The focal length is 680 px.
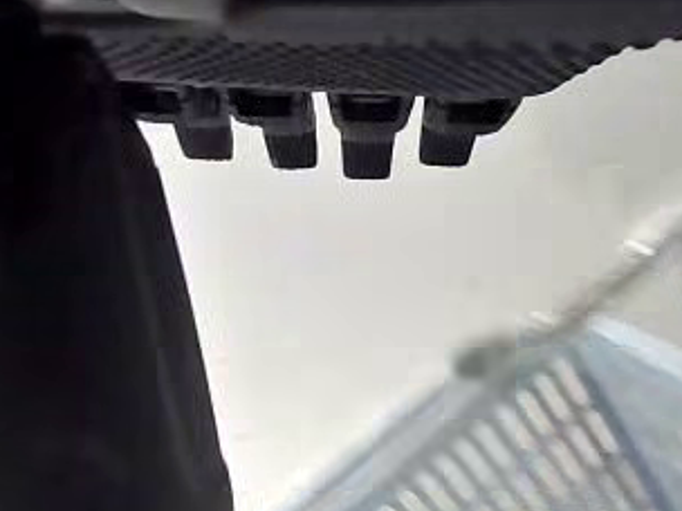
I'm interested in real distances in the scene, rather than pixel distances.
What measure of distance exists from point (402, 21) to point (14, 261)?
0.039 metres

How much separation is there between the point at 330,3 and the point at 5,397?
0.143ft

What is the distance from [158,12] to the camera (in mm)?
55

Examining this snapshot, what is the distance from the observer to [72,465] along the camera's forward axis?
68mm

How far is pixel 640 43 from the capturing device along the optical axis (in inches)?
2.70

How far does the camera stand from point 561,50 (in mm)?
69

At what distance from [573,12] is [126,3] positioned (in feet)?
0.127

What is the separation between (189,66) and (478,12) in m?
0.031

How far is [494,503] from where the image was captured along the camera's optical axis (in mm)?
462

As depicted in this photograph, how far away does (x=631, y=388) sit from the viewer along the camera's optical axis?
0.411m

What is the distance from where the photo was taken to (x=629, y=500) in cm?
47.7

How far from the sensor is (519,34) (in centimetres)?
6.4

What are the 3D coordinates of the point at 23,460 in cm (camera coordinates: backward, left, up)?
(-6.5, 2.8, -1.8)

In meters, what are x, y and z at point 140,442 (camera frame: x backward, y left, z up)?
(-0.074, 0.021, -0.019)

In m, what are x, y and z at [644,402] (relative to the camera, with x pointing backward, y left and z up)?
(-0.409, -0.182, -0.088)

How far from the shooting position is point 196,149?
0.464ft
